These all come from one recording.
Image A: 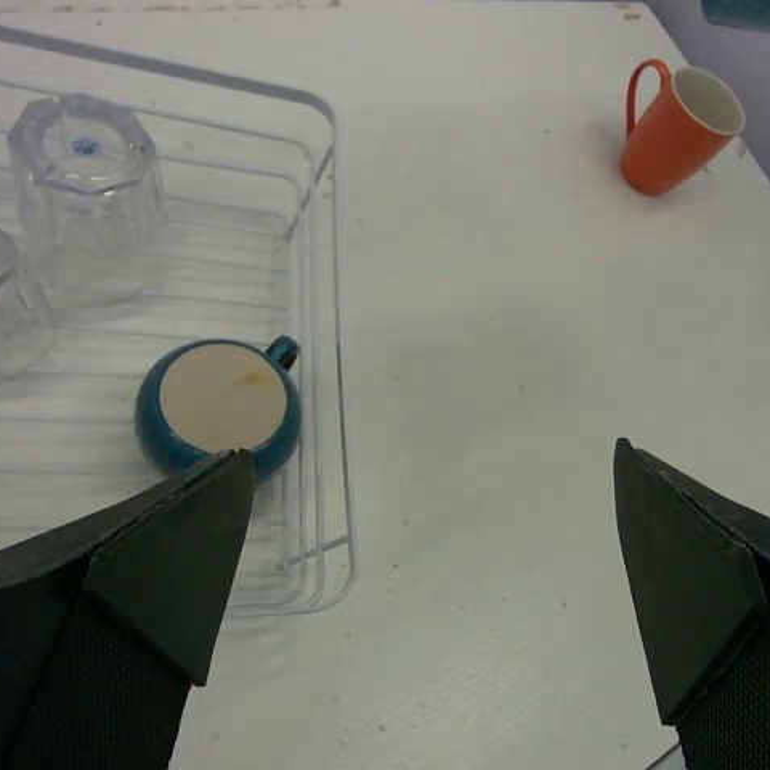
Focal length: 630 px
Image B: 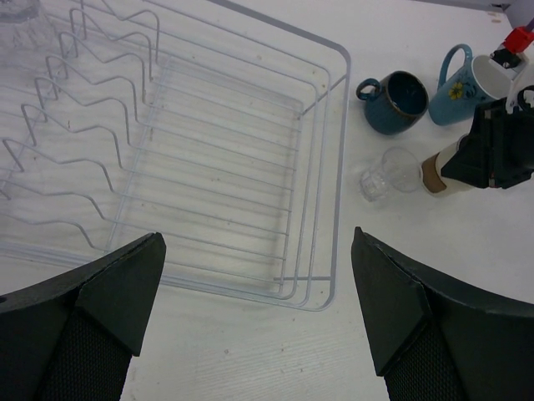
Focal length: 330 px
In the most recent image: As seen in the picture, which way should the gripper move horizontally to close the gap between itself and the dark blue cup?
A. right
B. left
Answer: A.
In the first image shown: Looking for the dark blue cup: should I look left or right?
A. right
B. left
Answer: B.
